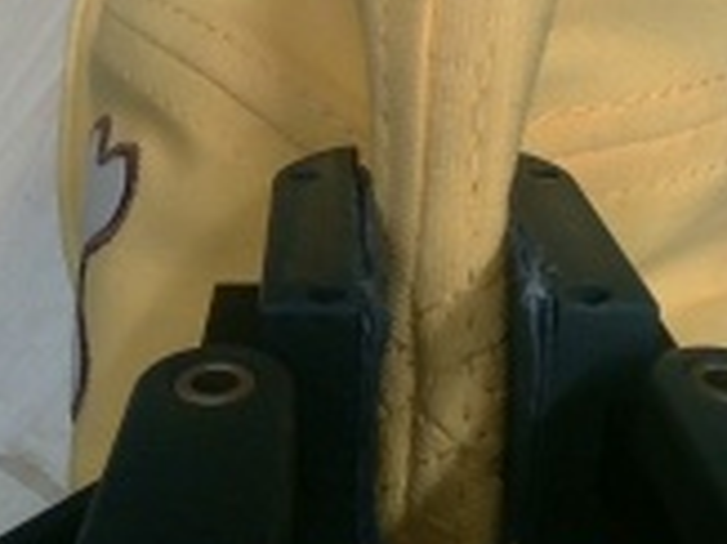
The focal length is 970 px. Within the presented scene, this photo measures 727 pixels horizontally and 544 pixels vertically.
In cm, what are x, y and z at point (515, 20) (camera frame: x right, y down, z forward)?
(1.4, -2.3, 8.7)

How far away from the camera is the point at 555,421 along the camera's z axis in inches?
3.25

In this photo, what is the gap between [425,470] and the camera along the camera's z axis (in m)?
0.09

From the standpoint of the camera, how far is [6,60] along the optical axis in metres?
0.41

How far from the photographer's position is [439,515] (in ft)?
0.31

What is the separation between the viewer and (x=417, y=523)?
0.09m

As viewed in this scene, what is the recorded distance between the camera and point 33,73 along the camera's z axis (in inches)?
15.98

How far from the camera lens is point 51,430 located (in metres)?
0.39

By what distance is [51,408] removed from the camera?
1.283 feet

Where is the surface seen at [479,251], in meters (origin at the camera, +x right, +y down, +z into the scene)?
(0.011, -0.002, 0.091)

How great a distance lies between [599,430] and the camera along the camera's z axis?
0.08 metres
